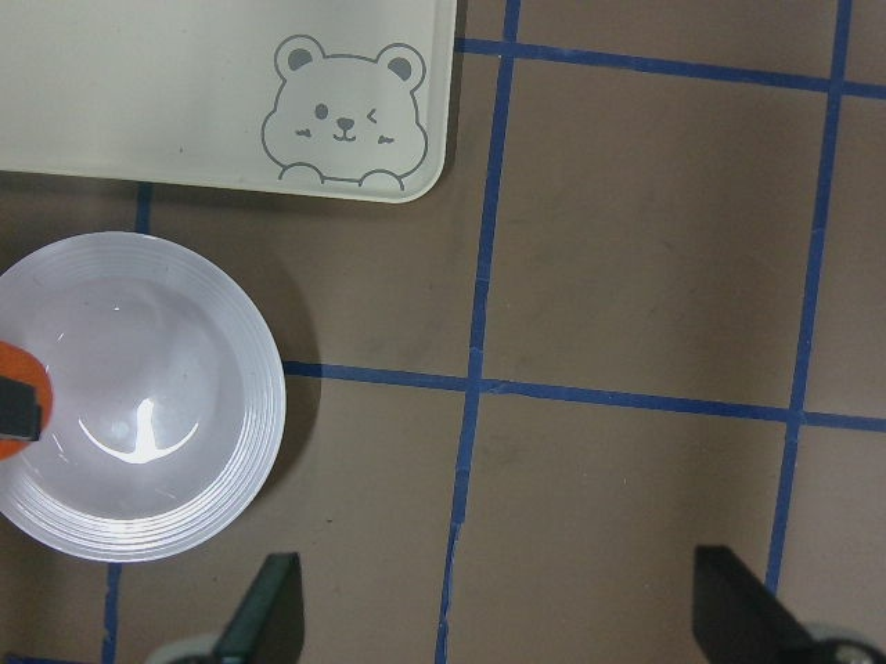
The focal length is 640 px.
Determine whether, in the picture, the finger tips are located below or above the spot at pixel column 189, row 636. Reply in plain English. In the picture, the finger tips are above the spot at pixel column 189, row 636.
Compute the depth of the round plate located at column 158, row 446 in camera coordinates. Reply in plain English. The camera is separated from the round plate by 46.0 centimetres.
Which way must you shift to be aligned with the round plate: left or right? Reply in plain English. Horizontally, the round plate is offset from the gripper to the left.
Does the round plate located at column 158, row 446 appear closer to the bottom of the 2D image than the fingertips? No.
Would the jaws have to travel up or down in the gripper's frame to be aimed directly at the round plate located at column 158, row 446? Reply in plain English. In the end effector's frame, pointing straight at the round plate located at column 158, row 446 requires the gripper to move down.
